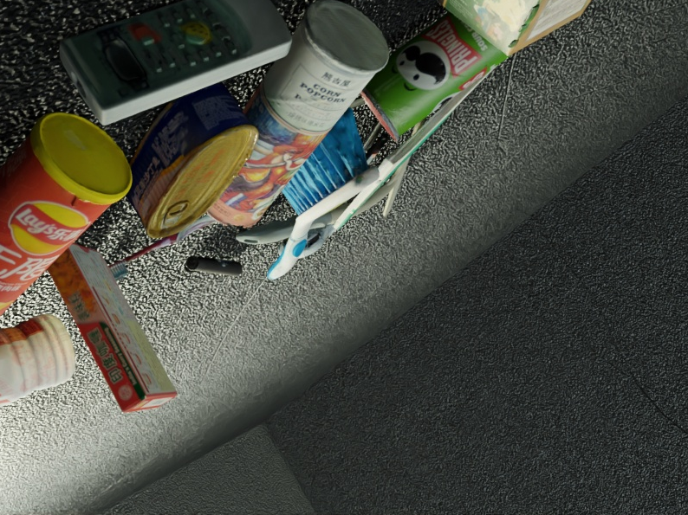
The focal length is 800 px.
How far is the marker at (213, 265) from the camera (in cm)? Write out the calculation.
Opposite edges: (185, 263), (242, 269)
True size parallel to the image plane ≈ 7.1 cm
Apparent size = sqrt((242 - 185)^2 + (269 - 263)^2) = 57 px
Distance = focal length * true size / apparent size = 800 * 7.1 / 57 = 99.6 cm
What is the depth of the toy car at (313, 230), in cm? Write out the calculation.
Opposite edges: (278, 255), (345, 202)
True size parallel to the image plane ≈ 11.8 cm
Apparent size = sqrt((345 - 278)^2 + (255 - 202)^2) = 85 px
Distance = focal length * true size / apparent size = 800 * 11.8 / 85 = 111.1 cm
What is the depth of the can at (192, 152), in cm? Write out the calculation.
Opposite edges: (234, 97), (140, 220)
True size parallel to the image plane ≈ 12.3 cm
Apparent size = sqrt((234 - 140)^2 + (220 - 97)^2) = 155 px
Distance = focal length * true size / apparent size = 800 * 12.3 / 155 = 63.5 cm
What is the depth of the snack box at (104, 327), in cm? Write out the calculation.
Opposite edges: (69, 247), (155, 408)
True size parallel to the image plane ≈ 15.9 cm
Apparent size = sqrt((155 - 69)^2 + (408 - 247)^2) = 183 px
Distance = focal length * true size / apparent size = 800 * 15.9 / 183 = 69.5 cm
